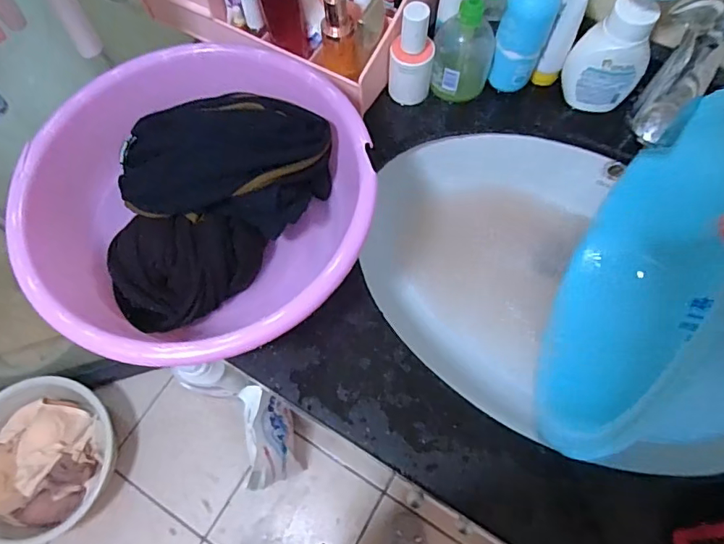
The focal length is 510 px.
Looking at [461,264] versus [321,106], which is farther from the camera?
[461,264]

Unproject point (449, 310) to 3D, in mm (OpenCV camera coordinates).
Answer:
(110, 48, 639)

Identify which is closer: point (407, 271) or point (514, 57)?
point (514, 57)

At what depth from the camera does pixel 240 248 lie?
1.632 feet

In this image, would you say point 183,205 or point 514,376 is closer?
point 183,205

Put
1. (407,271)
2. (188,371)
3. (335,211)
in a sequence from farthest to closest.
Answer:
1. (188,371)
2. (407,271)
3. (335,211)

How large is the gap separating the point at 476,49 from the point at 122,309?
48.5cm

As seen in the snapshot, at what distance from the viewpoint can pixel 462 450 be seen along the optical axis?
1.544 ft

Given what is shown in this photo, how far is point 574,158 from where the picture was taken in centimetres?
67.9

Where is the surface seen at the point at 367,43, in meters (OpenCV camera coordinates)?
(0.006, -0.250, 0.548)

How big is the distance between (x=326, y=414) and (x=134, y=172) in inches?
11.90

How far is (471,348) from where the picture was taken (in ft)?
1.99

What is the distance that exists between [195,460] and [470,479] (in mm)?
928

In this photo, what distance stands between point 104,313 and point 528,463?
41.3 cm

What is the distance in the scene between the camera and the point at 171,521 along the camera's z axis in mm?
1163

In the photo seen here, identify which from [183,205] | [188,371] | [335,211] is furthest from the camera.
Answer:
[188,371]

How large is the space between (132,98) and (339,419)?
0.40m

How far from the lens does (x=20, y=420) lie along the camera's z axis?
1.18m

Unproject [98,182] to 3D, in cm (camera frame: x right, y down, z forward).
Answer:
(-28.4, -9.7, 53.8)

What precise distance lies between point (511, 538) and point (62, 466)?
1.08 meters

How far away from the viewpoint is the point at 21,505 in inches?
44.90

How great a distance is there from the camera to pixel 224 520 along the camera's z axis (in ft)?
3.85

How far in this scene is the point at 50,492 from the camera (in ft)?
3.70
